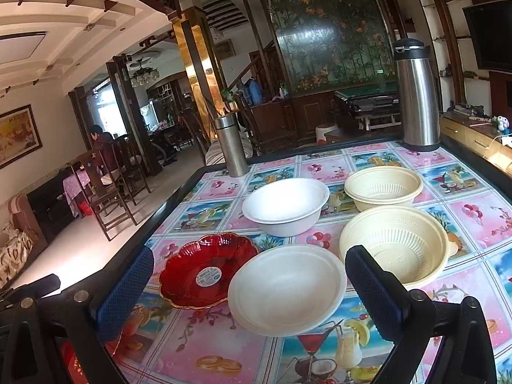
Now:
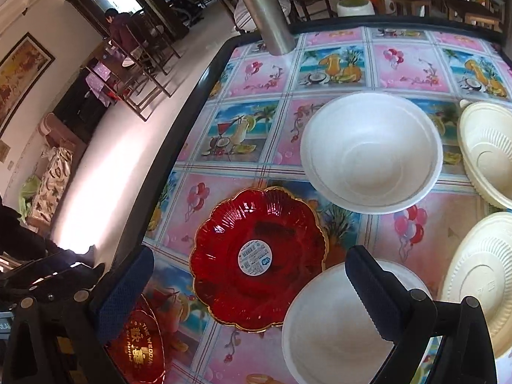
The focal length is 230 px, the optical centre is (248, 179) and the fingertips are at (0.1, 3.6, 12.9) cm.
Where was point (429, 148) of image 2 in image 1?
[323, 196]
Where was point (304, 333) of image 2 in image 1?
[244, 295]
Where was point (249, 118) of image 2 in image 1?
[211, 210]
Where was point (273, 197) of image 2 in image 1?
[224, 238]
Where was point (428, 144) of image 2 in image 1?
[323, 194]
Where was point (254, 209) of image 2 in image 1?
[211, 244]
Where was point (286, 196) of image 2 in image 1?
[233, 236]
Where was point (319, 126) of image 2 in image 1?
[254, 195]
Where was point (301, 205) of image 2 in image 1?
[244, 239]
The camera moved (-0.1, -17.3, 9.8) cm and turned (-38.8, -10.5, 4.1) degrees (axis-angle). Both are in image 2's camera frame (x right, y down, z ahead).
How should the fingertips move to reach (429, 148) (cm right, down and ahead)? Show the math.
In image 1: (323, 196)
Lens distortion: too large to triangulate
Depth ~ 18.1 cm
Right of the camera ~ 18.5 cm
Down from the camera ~ -3.2 cm
Offset = (right, down, depth) - fingertips = (18.5, -3.2, 18.1) - (0.1, 3.6, 12.9) = (18.4, -6.8, 5.2) cm
Would the fingertips close on that exact spot? no
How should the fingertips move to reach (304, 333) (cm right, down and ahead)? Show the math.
In image 1: (244, 295)
Lens distortion: significant, but it mostly cancels in the depth
Corrected for the turn = (244, 295) rotated by (38.8, 10.5, -4.1) degrees = (289, 129)
Disparity in y = 129 - 333 = -204 px
Pixels from centre = 129 - 179 = -50 px
Depth = (focal length * move down - pixels from centre * move ahead) / disparity = (230 * (-17.3) - (-50) * 9.8) / (-204) = (-3979 - (-490)) / (-204) = -3489 / (-204) = 17.1 cm
Right of the camera ~ 5.1 cm
Down from the camera ~ 14.0 cm
Offset = (right, down, depth) - fingertips = (5.1, 14.0, 17.1) - (0.1, 3.6, 12.9) = (5.0, 10.4, 4.2) cm
Would the fingertips close on that exact spot? no
